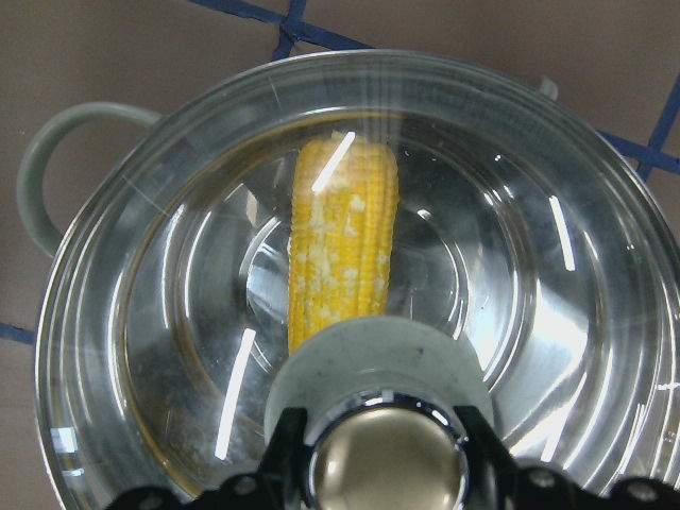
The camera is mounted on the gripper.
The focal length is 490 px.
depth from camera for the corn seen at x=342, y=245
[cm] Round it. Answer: Estimated at 23 centimetres.
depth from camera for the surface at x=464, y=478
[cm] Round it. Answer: Estimated at 12 centimetres.
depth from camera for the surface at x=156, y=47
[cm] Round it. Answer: Estimated at 29 centimetres.
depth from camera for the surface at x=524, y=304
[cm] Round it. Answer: Estimated at 26 centimetres.
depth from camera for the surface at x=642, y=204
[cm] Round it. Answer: Estimated at 18 centimetres.
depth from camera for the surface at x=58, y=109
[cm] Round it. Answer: Estimated at 29 centimetres.
